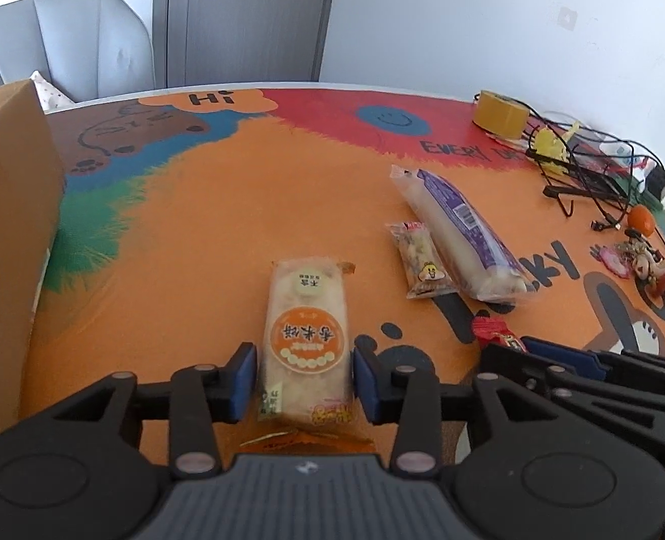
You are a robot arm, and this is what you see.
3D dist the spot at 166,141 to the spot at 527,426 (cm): 34
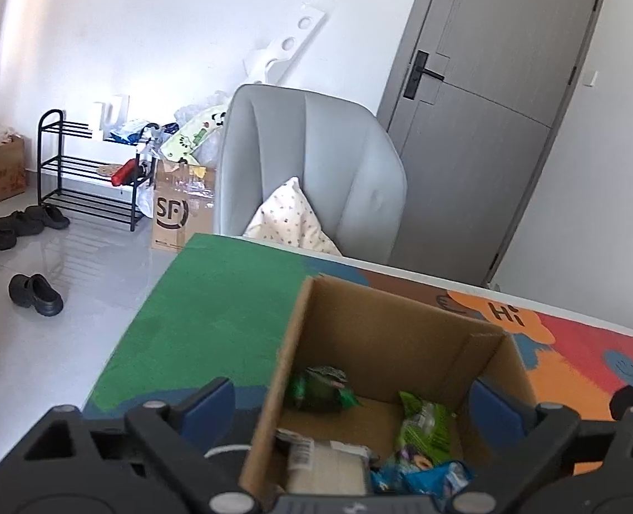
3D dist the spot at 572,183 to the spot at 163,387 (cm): 183
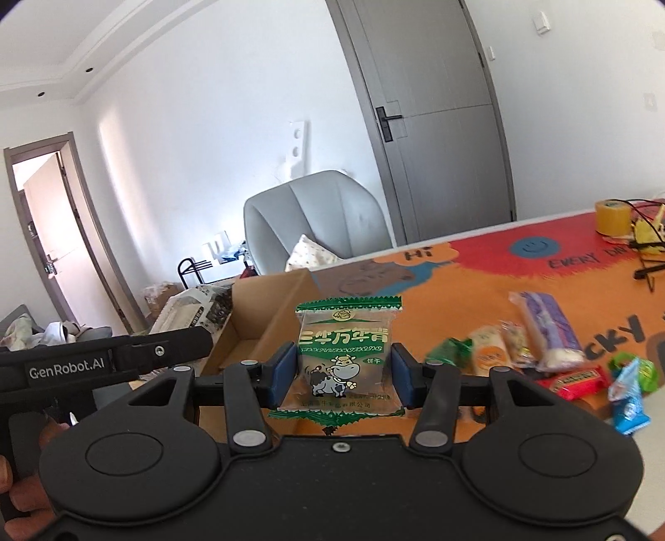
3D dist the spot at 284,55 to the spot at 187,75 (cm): 76
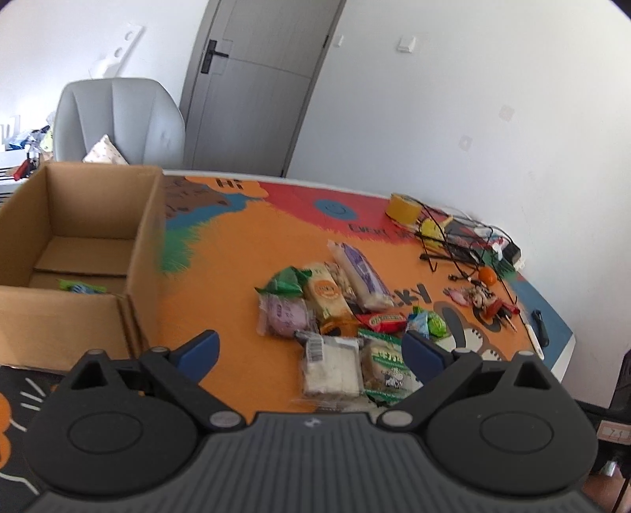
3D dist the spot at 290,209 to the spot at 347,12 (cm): 186
